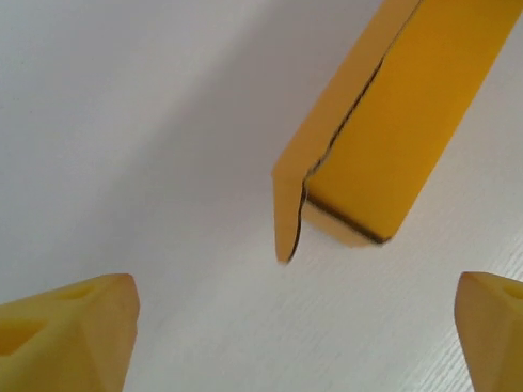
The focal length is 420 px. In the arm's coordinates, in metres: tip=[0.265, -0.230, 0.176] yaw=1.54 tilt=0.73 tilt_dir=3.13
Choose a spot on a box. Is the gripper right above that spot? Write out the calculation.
Box: pixel (423, 89)
Spot straight below the gripper: (294, 271)
Gap right in the image ≈ 0.049 m
Gap up in the image ≈ 0.069 m
Image right, in the arm's axes = (cos(yaw), sin(yaw)) = (cos(1.54), sin(1.54)) = (0.031, 1.000)
Image up, in the arm's axes = (-sin(yaw), cos(yaw)) = (-1.000, 0.031)
Move = gap right × image right + gap up × image up = 0.049 × (0.031, 1.000) + 0.069 × (-1.000, 0.031) = (-0.067, 0.051) m
New position = tip + move = (0.265, -0.230) + (-0.067, 0.051) = (0.198, -0.179) m
Distance to move = √((-0.067)² + 0.051²) = 0.084 m
Lined up (within 0.02 m)? 0.084 ≥ 0.02, so no
